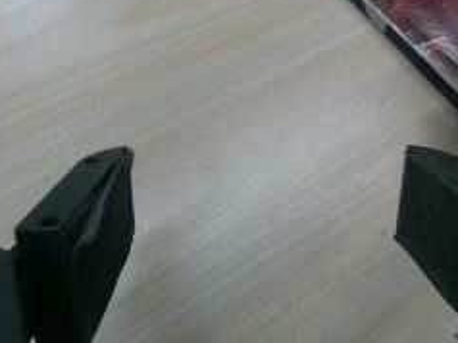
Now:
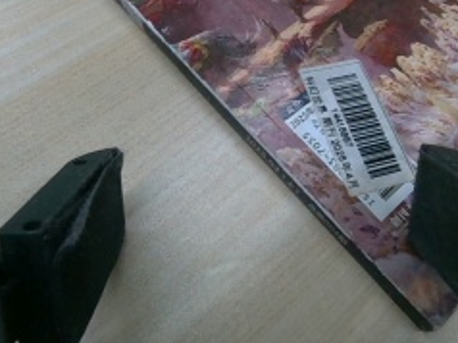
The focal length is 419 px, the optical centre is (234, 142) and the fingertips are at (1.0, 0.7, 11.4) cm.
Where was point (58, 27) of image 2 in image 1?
[307, 26]
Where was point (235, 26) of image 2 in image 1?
out of view
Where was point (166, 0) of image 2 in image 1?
[406, 9]
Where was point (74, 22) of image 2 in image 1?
[324, 20]
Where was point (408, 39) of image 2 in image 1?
out of view
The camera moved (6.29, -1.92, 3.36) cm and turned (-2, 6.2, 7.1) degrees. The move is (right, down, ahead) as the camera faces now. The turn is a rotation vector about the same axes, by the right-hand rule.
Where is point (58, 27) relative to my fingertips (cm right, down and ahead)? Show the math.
Same point in image 1: (307, 26)
Lens distortion: small
With the camera's turn undone = (307, 26) rotated by (2, -6.2, -7.1) degrees = (246, 6)
Shift in x = 246 - 58 = 188 px
Pixels from centre = 246 - 234 = 12 px
Depth = (focal length · move right - pixels from centre · move ahead) / shift = (419 · 6.29 - 12 · 3.36) / 188 = (2635.51 - 40.32) / 188 = 2595.19 / 188 = 13.8 cm
Right of the camera = (x - centre x) · depth / focal length = (58 - 234) · 13.8 / 419 = -5.8 cm
Down from the camera = (y - centre y) · depth / focal length = (27 - 142) · 13.8 / 419 = -3.8 cm
Offset = (right, down, depth) - fingertips = (-5.8, -3.8, 13.8) - (1.0, 0.7, 11.4) = (-6.8, -4.5, 2.4) cm
Between the fingers? no
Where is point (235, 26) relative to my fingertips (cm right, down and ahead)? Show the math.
Same point in image 1: out of view, so can't triangulate
Depth by eye ≈ 12.7 cm
Right of the camera = (x - centre x) · depth / focal length = (235 - 234) · 12.7 / 419 = 0.0 cm
Down from the camera = (y - centre y) · depth / focal length = (26 - 142) · 12.7 / 419 = -3.5 cm
Offset = (right, down, depth) - fingertips = (0.0, -3.5, 12.7) - (1.0, 0.7, 11.4) = (-1.0, -4.2, 1.3) cm
Between the fingers? no
